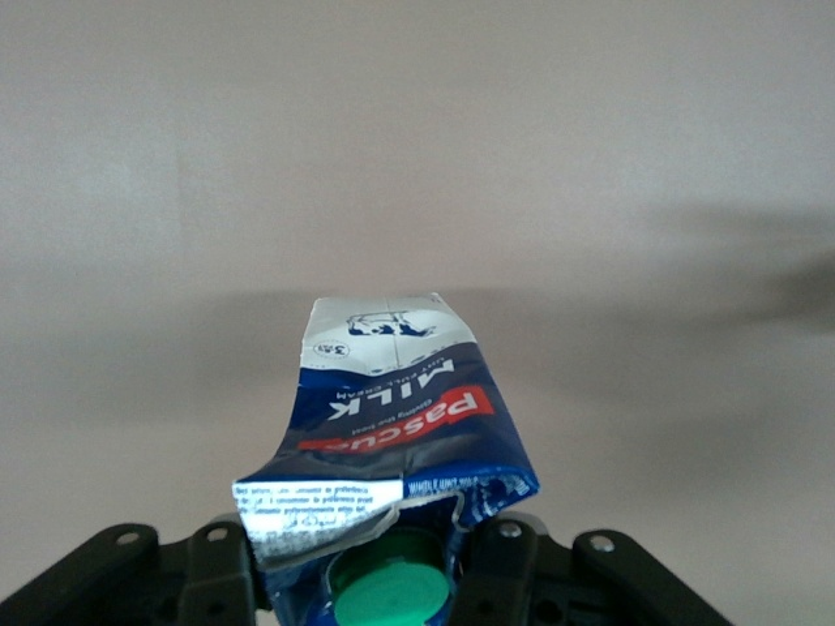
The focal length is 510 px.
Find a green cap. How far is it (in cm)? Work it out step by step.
Location: (386, 581)
Edge pixels: (331, 590), (442, 571)
Size in the image = √((442 - 331)² + (590 - 571)²) = 113 px
True size ≈ 2.4 cm
Depth = focal length × true size / size in the image = 510 × 2.4 / 113 = 10.8 cm
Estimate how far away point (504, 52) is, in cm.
42.9
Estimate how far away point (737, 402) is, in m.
0.512
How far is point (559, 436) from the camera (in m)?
0.503
